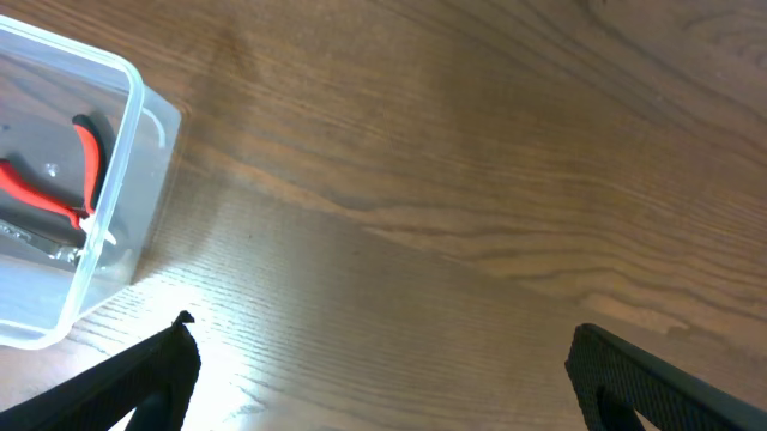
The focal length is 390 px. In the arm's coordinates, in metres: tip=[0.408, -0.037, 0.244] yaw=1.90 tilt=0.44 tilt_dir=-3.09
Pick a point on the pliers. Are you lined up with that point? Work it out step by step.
Pliers: at (30, 198)
Spot straight below the gripper: (343, 251)
Gap right in the image ≈ -0.250 m
Gap up in the image ≈ 0.044 m
Image right, in the arm's axes = (cos(yaw), sin(yaw)) = (cos(1.90), sin(1.90)) = (-0.323, 0.946)
Image up, in the arm's axes = (-sin(yaw), cos(yaw)) = (-0.946, -0.323)
Move = gap right × image right + gap up × image up = -0.250 × (-0.323, 0.946) + 0.044 × (-0.946, -0.323) = (0.039, -0.251) m
Target = tip + move = (0.408, -0.037) + (0.039, -0.251) = (0.447, -0.288) m
Length of the move = √(0.039² + (-0.251)²) = 0.254 m
Lined up (within 0.02 m)? 0.254 ≥ 0.02, so no
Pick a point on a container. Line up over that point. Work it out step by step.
Container: at (65, 79)
Spot straight below the gripper: (343, 251)
Gap right in the image ≈ -0.229 m
Gap up in the image ≈ 0.141 m
Image right, in the arm's axes = (cos(yaw), sin(yaw)) = (cos(1.90), sin(1.90)) = (-0.323, 0.946)
Image up, in the arm's axes = (-sin(yaw), cos(yaw)) = (-0.946, -0.323)
Move = gap right × image right + gap up × image up = -0.229 × (-0.323, 0.946) + 0.141 × (-0.946, -0.323) = (-0.059, -0.262) m
Target = tip + move = (0.408, -0.037) + (-0.059, -0.262) = (0.349, -0.299) m
Length of the move = √((-0.059)² + (-0.262)²) = 0.269 m
Lined up before the move (within 0.02 m)? 0.269 ≥ 0.02, so no
